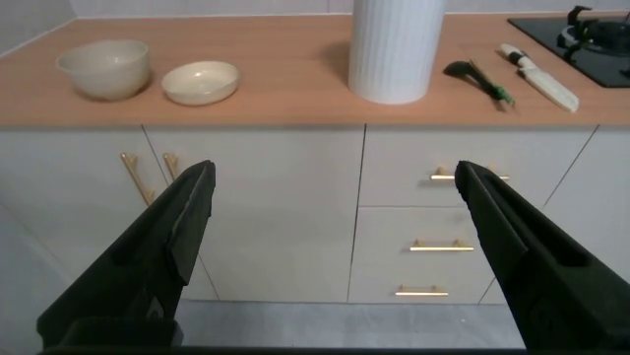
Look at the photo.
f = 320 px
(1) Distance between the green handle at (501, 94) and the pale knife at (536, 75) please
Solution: 4.7 inches
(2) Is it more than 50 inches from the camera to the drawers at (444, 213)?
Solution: No
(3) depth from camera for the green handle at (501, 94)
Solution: 20.2 inches
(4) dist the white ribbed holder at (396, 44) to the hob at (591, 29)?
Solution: 22.3 inches
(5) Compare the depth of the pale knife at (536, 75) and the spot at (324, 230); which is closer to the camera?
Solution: The pale knife at (536, 75)
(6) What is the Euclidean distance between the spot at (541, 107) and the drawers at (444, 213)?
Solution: 10.2 inches
